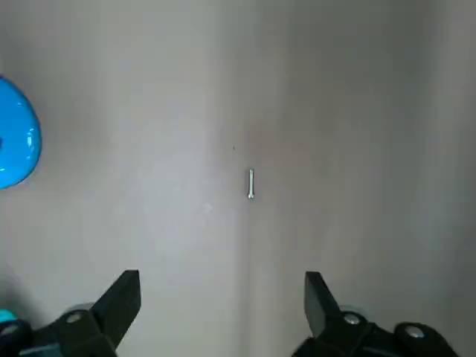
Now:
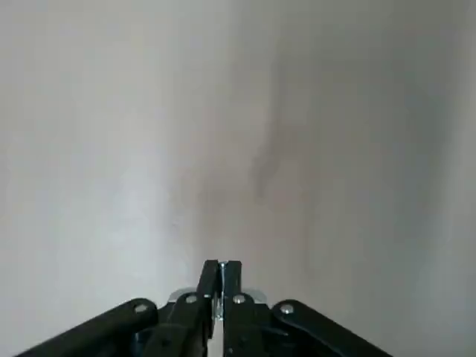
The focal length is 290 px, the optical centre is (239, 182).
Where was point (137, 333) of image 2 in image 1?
on the gripper
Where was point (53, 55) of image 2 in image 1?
[148, 27]
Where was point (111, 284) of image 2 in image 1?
[194, 194]
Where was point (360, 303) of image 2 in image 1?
[373, 201]
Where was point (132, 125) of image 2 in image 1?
[206, 75]
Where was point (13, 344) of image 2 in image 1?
[128, 240]
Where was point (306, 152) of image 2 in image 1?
[333, 89]
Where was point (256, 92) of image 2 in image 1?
[295, 46]
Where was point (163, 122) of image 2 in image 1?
[228, 72]
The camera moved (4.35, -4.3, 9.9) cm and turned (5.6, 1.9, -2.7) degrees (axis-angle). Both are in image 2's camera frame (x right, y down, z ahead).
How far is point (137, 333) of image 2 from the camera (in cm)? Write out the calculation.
In image 1: it moves with the camera, so can't triangulate
Estimated depth ≈ 9.8 cm
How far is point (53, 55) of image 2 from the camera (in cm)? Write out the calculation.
In image 1: (148, 27)
Lens distortion: small
With the camera's turn undone = (148, 27) rotated by (-5.6, -1.9, 2.7) degrees = (148, 56)
Parallax in x = 148 − 53 = 95 px
Pixels from centre = 148 − 239 = -91 px
Depth = (focal length × move right − pixels from centre × move ahead) / parallax = (290 × 4.35 − (-91) × 9.9) / 95 = (1261.5 − (-900.9)) / 95 = 2162.4 / 95 = 22.8 cm
